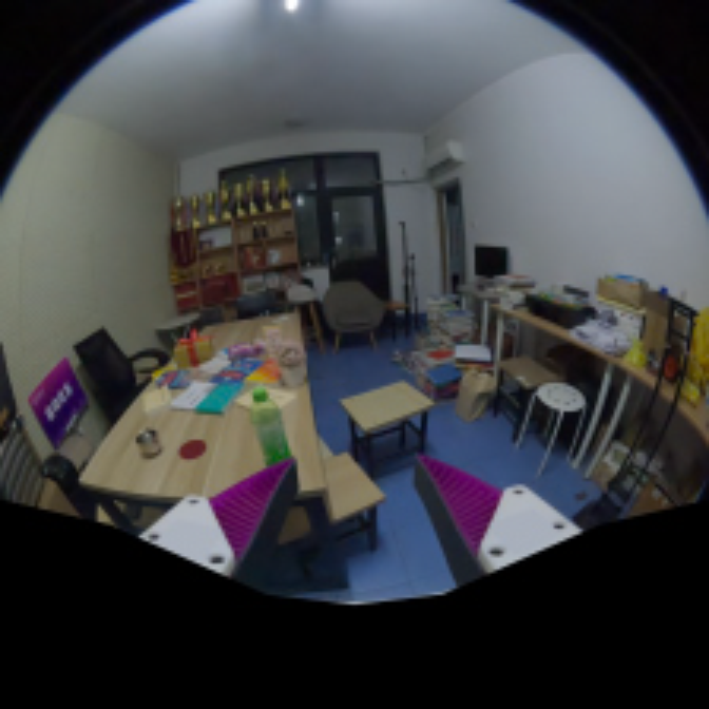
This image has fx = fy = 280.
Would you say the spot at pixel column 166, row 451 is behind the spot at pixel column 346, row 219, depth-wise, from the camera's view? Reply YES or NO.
NO

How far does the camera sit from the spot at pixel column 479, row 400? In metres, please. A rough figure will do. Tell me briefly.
Estimated at 1.9 meters.

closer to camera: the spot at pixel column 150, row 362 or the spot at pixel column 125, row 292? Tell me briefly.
Should be the spot at pixel column 125, row 292.

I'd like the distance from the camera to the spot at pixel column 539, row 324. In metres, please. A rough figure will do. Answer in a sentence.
The depth is 1.5 meters.

